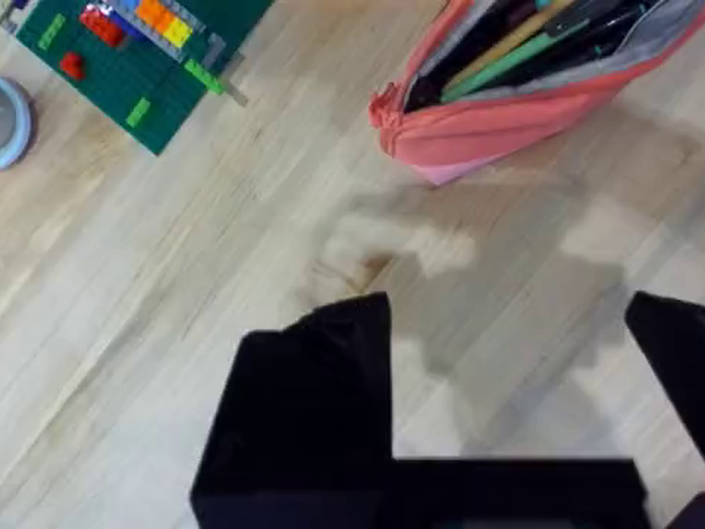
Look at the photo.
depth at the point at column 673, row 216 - 38 cm
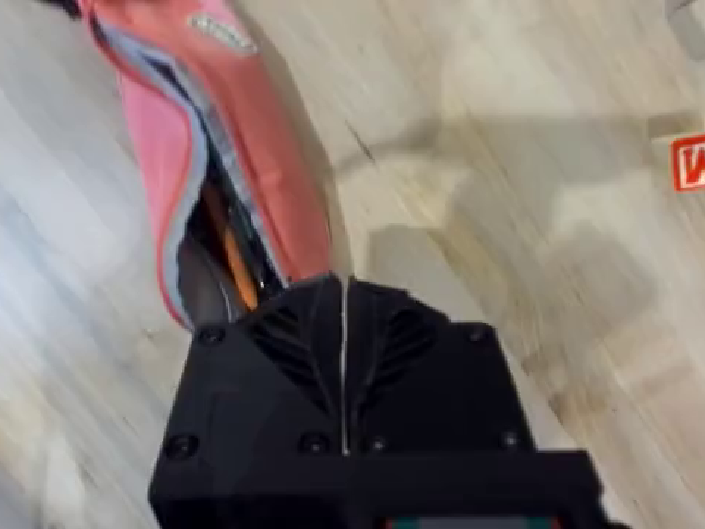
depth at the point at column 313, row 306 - 18 cm
